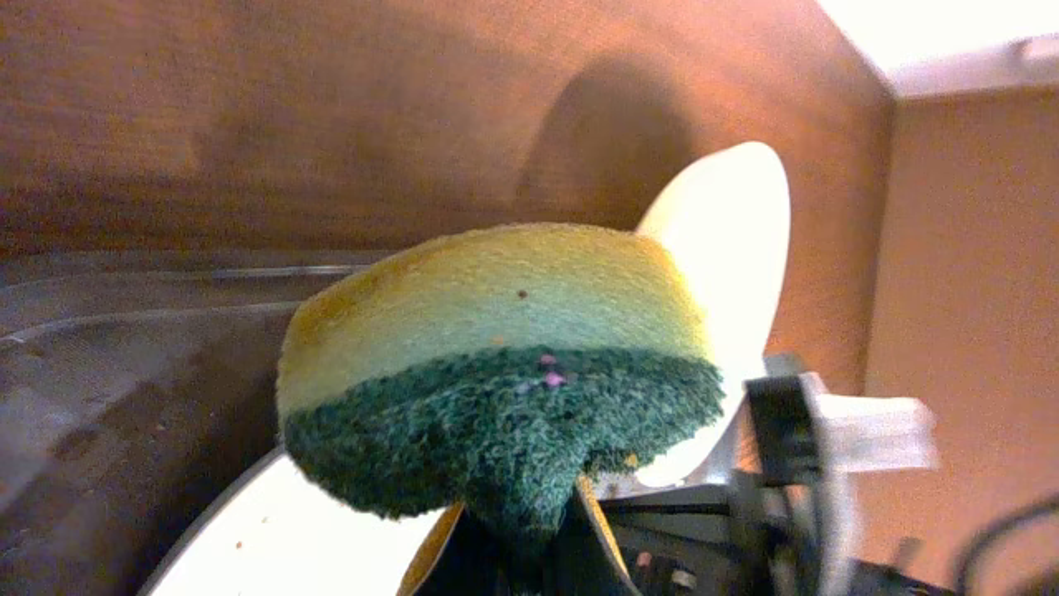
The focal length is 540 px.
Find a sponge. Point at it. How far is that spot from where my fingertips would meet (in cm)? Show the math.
Where the fingertips would meet: at (526, 489), depth ≈ 9.5 cm
Sponge: at (498, 370), depth ≈ 6.4 cm
Forward = object depth − fingertip depth = 6.4 − 9.5 = -3.1 cm
Right of the fingertips ≈ -0.3 cm
Down from the fingertips ≈ -2.5 cm
Straight-line distance = √(forward² + right² + down²) = √((-3.1)² + (-0.3)² + (-2.5)²) = 4.0 cm
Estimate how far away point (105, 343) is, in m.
0.113
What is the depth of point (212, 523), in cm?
12.7
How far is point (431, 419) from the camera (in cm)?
6.5
